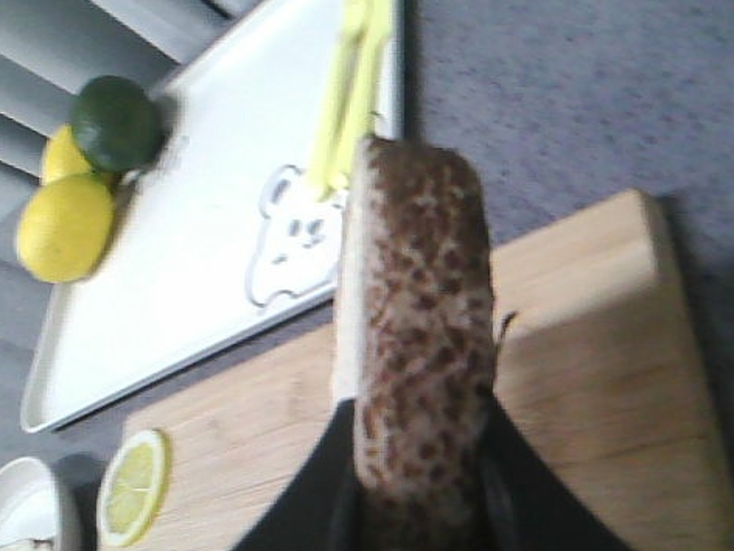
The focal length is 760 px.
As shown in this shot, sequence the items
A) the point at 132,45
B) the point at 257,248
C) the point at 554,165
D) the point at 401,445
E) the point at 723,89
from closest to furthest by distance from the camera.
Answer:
1. the point at 401,445
2. the point at 723,89
3. the point at 554,165
4. the point at 257,248
5. the point at 132,45

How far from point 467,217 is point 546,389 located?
0.157 m

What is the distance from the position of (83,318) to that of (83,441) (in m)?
0.115

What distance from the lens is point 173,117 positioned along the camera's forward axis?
62.1 cm

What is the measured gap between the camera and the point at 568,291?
0.825ft

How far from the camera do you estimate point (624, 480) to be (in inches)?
8.42

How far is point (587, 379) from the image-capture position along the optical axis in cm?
23.4

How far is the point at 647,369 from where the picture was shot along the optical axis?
8.70 inches

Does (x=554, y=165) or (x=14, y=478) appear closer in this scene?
(x=554, y=165)

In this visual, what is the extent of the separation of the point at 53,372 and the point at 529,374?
17.18 inches

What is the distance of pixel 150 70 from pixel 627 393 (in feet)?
2.014

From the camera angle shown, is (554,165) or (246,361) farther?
(246,361)

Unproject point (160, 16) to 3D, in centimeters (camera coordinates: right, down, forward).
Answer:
(-16.8, -21.2, 63.1)

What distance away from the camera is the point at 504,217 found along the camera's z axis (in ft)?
1.024

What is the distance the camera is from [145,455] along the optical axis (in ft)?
1.317

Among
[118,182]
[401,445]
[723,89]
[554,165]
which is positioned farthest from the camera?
[118,182]

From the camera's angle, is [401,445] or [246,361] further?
[246,361]

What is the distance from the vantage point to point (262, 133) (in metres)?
0.500

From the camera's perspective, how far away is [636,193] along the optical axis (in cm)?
24.6

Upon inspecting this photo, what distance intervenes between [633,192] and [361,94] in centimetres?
20.6

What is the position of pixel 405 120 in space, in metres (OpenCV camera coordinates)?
(0.020, -0.080, 0.392)

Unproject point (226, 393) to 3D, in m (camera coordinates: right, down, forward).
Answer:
(-0.068, 0.056, 0.378)

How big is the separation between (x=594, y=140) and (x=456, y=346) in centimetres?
22.4
